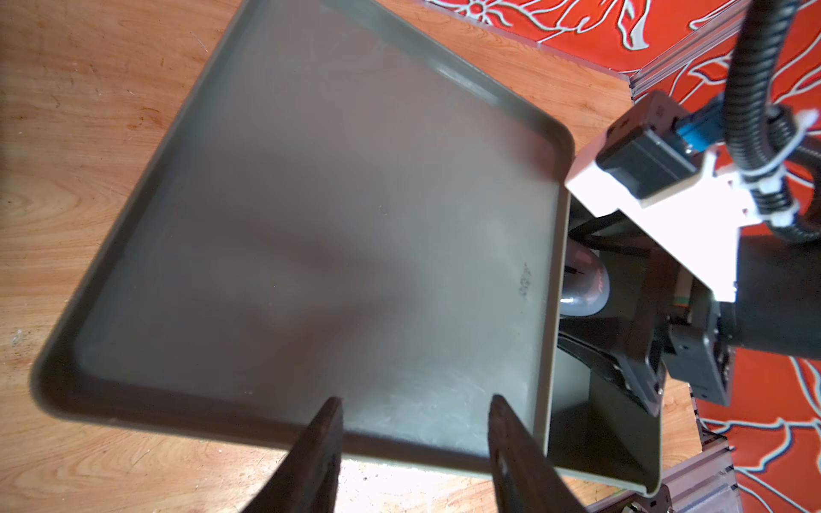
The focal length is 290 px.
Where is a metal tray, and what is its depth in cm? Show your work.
Location: (332, 250)
Edges: (130, 199), (562, 253)
Apparent size = √((562 - 130)² + (253 - 199)²) = 435 px
Actual size ≈ 20.4 cm
Depth = focal length × actual size / apparent size = 290 × 20.4 / 435 = 13.6 cm
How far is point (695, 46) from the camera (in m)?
0.578
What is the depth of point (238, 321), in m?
0.113
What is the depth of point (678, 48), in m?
0.600
